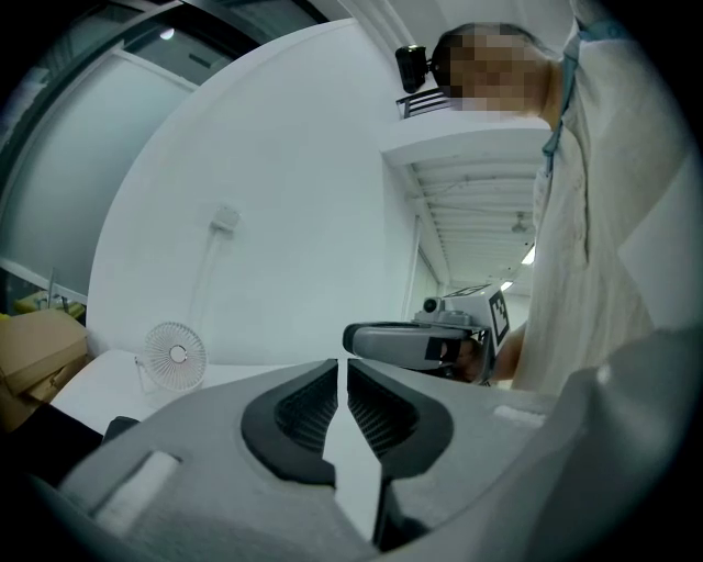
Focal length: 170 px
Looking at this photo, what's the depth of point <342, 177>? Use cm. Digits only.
94.2
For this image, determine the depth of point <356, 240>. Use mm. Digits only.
1088
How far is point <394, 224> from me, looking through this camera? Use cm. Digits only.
155.7
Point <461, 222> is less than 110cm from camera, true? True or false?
false
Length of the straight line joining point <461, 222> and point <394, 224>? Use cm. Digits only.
141.6
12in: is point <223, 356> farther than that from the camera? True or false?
true
